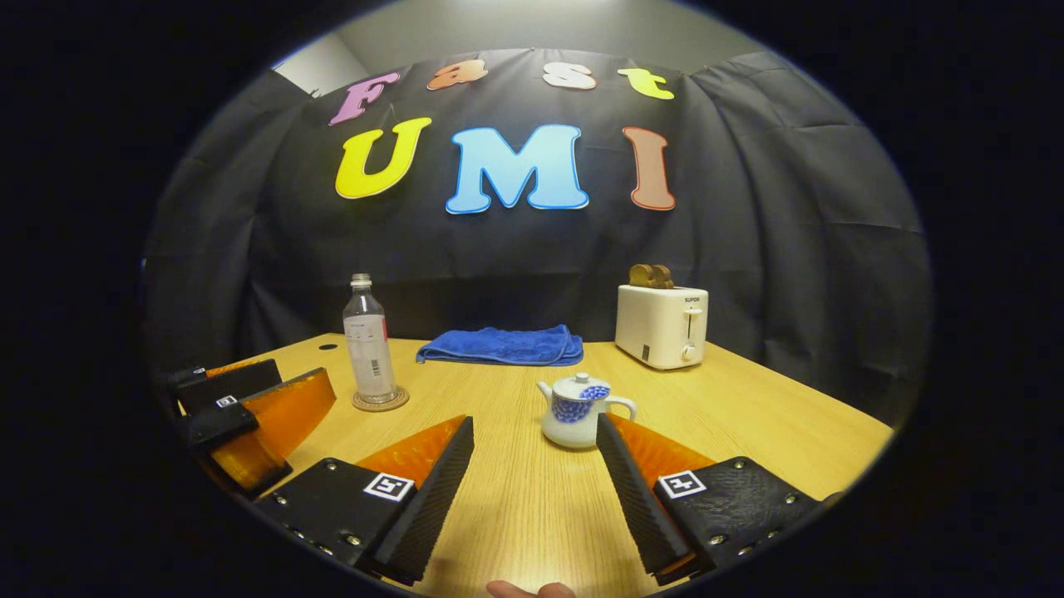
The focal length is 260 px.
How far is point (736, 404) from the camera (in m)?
0.27
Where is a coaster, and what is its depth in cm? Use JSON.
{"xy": [401, 399], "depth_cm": 32.9}
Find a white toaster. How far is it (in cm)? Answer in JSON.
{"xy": [662, 314], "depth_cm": 42.8}
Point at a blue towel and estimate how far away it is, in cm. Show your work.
Position in the image: (541, 347)
Edge pixels: (426, 345), (581, 345)
Size in the image = 581 - 426 = 155 px
Actual size ≈ 34.5 cm
Distance from the camera = focal length * actual size / size in the image = 260 * 34.5 / 155 = 57.9 cm
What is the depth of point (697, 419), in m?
0.26
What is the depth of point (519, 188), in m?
0.59
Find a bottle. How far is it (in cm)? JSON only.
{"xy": [363, 312], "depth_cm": 28.7}
